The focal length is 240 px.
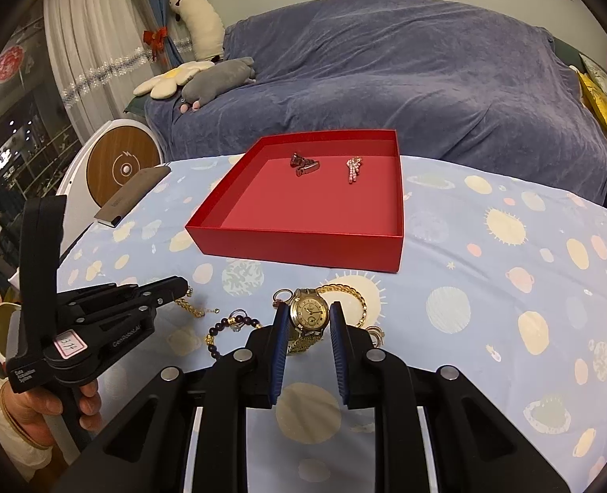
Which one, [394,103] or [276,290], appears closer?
[276,290]

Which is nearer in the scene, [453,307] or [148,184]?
[453,307]

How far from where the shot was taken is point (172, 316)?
0.242m

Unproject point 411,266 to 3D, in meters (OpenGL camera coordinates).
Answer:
(0.108, -0.020, -0.229)

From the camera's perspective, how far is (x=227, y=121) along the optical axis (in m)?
0.901

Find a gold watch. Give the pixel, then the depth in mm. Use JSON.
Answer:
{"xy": [308, 311], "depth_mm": 118}

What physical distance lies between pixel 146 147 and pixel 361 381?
1.368 metres

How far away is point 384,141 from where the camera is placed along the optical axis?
35.4 cm

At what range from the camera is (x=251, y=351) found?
0.259 feet

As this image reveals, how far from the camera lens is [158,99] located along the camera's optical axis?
37.88 inches

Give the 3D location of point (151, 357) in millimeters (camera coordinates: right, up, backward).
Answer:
(-166, -121, -209)

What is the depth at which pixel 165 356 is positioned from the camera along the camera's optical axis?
0.208m

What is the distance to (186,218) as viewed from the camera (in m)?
0.367

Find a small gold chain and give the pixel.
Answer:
(191, 308)

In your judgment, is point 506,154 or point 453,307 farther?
point 506,154

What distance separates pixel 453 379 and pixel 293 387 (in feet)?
0.493

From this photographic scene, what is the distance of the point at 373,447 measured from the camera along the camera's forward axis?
128 millimetres

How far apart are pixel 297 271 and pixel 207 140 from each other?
0.993 meters
